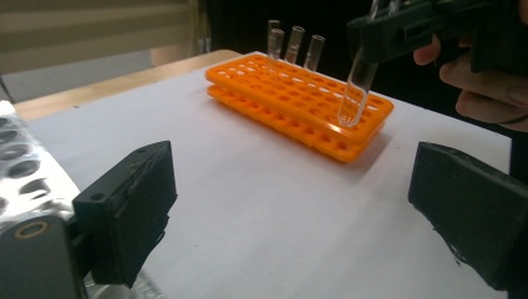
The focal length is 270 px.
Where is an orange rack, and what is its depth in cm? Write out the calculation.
Pixel: (290, 97)
Opposite edges: (208, 69), (375, 134)
Span in pixels = sqrt((375 - 208)^2 + (134 - 69)^2) = 179 px
Real span ≈ 24.5 cm
Distance from the camera = focal length * real span / span in pixels = 270 * 24.5 / 179 = 37.0 cm
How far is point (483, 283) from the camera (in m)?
0.218
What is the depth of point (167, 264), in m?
0.204
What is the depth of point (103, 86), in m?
0.468
